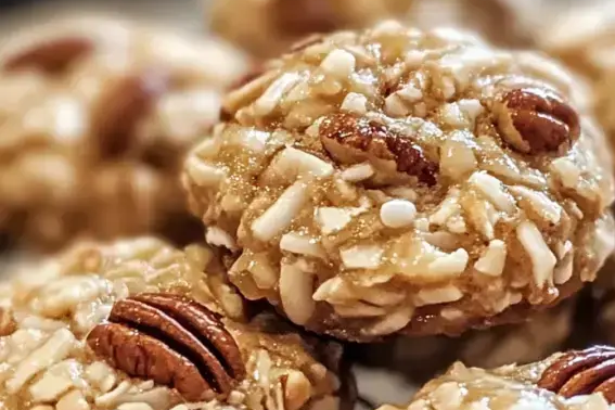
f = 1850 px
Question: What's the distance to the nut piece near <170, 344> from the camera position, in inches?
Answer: The camera is 10.6 in from the nut piece near <170, 344>.

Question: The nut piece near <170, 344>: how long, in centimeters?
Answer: 2.2 cm or so.

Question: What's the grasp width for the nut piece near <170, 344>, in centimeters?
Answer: I'd put it at 1.3 cm.

